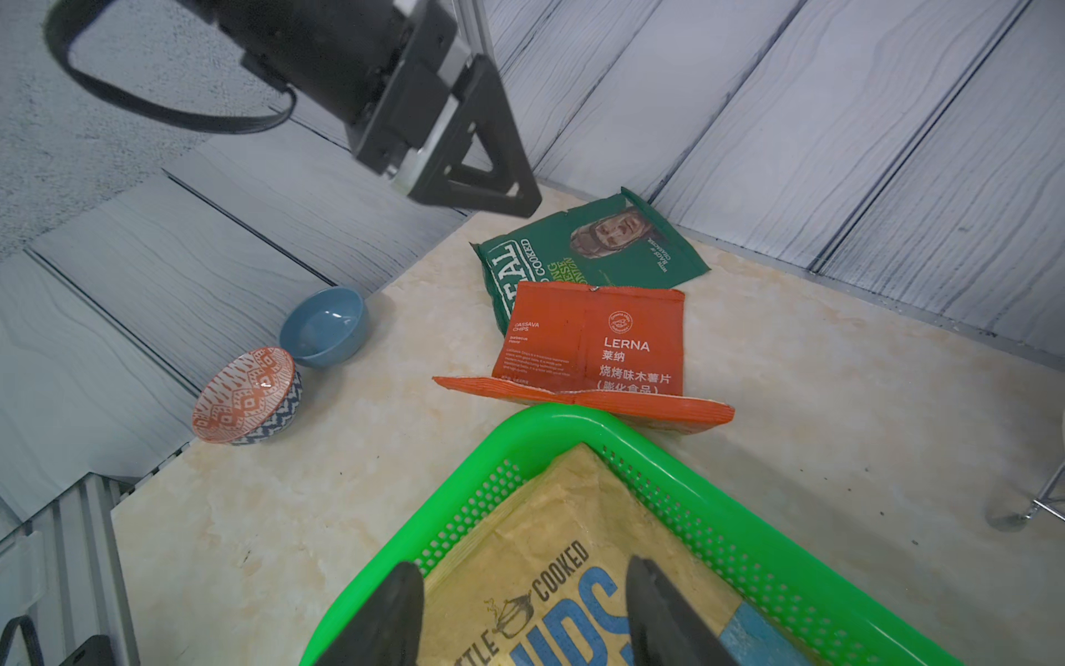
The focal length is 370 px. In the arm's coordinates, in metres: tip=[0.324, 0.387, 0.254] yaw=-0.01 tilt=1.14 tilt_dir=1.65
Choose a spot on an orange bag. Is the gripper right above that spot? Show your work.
Orange bag: pixel (593, 345)
Going straight down, the gripper lands at: (577, 623)
Error right in the picture ≈ 0.031 m
Error up in the picture ≈ 0.244 m
Picture right, in the arm's axes = (cos(yaw), sin(yaw)) = (cos(-0.01), sin(-0.01)) = (1.000, -0.010)
Picture up, in the arm's axes = (-sin(yaw), cos(yaw)) = (0.010, 1.000)
Move = error right × picture right + error up × picture up = 0.031 × (1.000, -0.010) + 0.244 × (0.010, 1.000) = (0.033, 0.244) m
Target = tip + move = (0.324, 0.387) + (0.033, 0.244) = (0.357, 0.631) m
Length of the move = √(0.033² + 0.244²) = 0.246 m
Lined up (within 0.02 m)? 0.246 ≥ 0.02, so no
